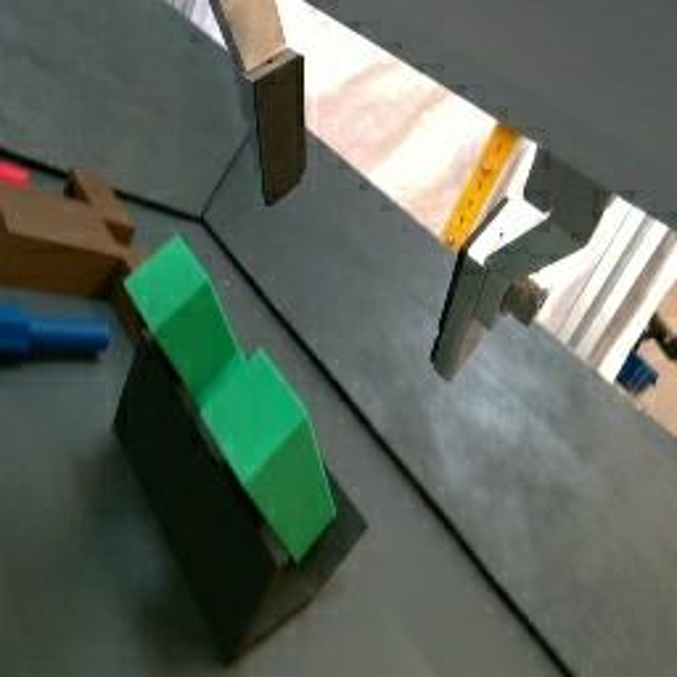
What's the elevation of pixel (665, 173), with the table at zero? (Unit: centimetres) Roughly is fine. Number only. 18
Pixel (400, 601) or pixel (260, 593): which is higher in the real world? pixel (260, 593)
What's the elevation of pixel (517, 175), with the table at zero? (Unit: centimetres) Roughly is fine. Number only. 25
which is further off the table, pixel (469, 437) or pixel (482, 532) pixel (469, 437)
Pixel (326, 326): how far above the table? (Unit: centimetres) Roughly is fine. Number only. 3
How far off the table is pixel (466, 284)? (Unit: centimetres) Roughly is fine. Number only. 15
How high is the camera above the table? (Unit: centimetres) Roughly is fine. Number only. 16
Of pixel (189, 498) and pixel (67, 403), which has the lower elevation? pixel (67, 403)
